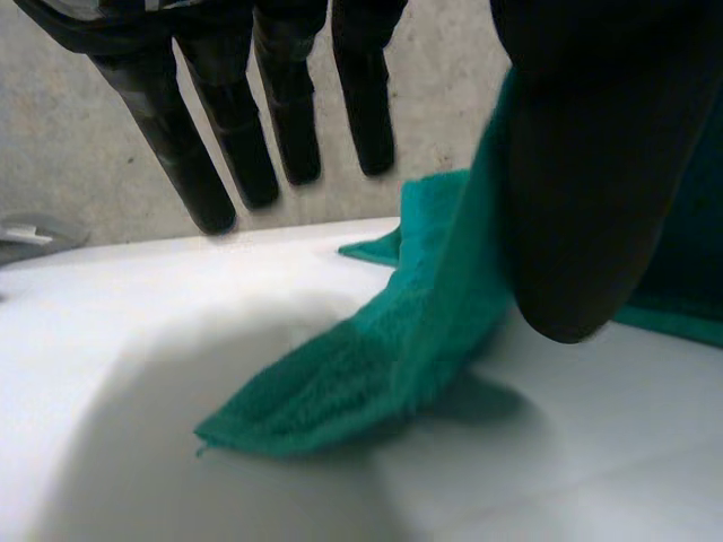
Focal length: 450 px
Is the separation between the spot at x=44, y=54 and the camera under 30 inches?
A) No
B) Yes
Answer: B) Yes
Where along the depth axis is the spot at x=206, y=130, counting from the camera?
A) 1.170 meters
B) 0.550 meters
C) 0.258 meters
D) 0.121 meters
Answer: B) 0.550 meters
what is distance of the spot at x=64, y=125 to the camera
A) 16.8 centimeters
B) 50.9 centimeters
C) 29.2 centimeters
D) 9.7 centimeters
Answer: B) 50.9 centimeters
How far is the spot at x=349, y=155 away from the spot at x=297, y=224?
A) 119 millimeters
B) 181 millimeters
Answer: A) 119 millimeters
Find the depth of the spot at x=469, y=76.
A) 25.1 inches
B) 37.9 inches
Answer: A) 25.1 inches
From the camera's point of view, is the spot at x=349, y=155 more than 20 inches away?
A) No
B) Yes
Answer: B) Yes
